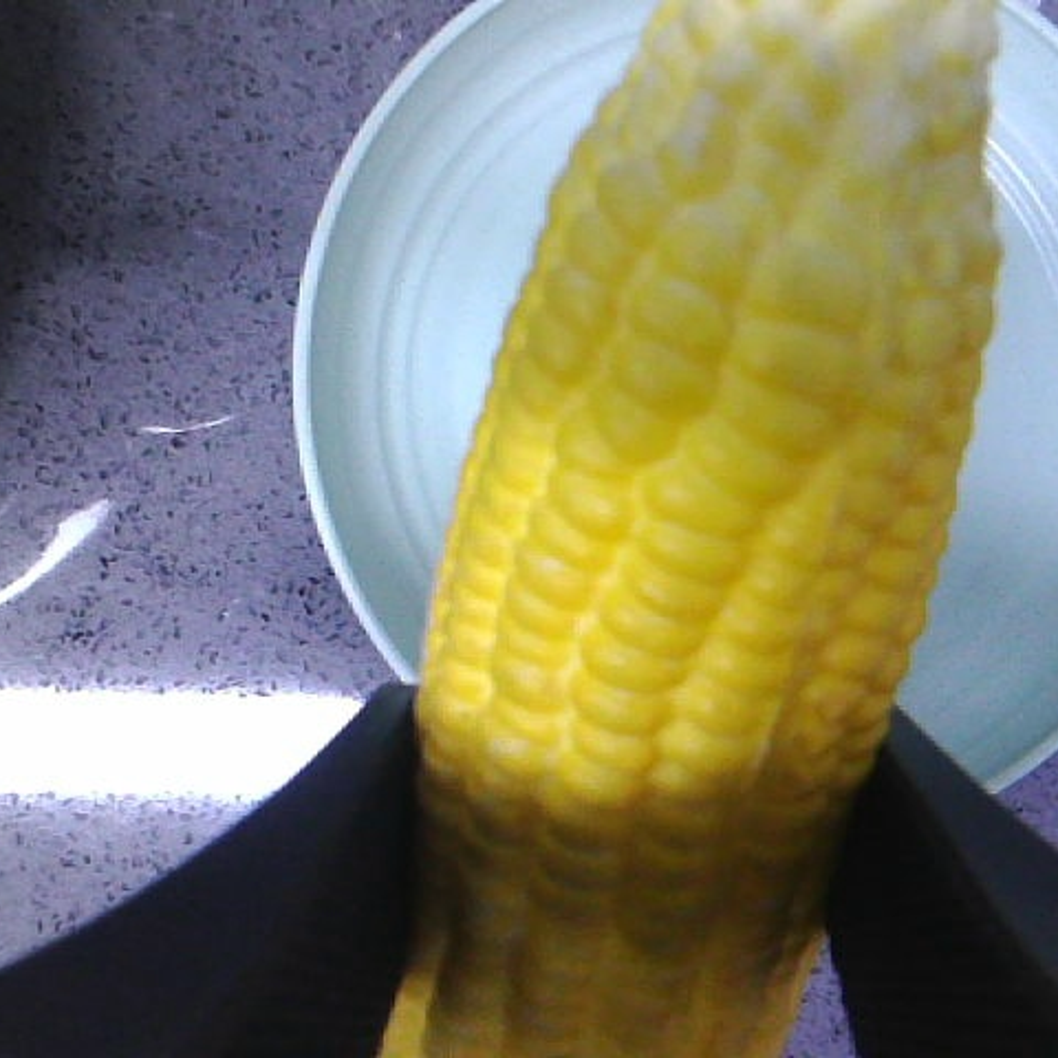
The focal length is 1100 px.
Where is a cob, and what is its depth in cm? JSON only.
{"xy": [702, 530], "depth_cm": 8.4}
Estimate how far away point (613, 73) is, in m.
0.244
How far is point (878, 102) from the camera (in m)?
0.076
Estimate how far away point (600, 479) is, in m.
0.085
